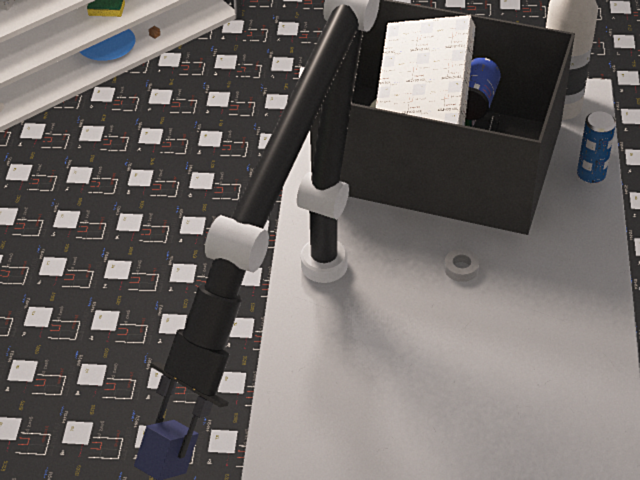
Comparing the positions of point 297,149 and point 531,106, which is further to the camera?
point 531,106

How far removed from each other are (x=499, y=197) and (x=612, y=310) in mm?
272

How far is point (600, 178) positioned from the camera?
246.8 cm

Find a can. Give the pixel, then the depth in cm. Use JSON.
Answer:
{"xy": [596, 147], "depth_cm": 240.9}

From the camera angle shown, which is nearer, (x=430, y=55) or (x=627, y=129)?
(x=430, y=55)

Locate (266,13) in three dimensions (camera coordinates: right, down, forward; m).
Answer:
(-0.160, -0.678, 4.085)

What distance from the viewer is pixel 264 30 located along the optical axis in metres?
4.029

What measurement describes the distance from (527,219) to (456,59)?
305mm

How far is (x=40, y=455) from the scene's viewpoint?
3.011m

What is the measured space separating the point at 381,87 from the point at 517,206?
318 millimetres

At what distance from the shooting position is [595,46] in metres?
3.953

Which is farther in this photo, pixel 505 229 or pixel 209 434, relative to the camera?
pixel 209 434

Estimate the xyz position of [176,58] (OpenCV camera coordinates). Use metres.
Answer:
(-0.415, -0.525, 3.947)

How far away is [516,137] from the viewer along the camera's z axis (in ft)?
7.357

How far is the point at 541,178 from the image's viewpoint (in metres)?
2.406

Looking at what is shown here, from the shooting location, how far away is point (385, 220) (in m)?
2.423

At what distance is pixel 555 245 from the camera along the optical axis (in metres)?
2.375

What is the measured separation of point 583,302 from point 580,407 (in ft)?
0.717
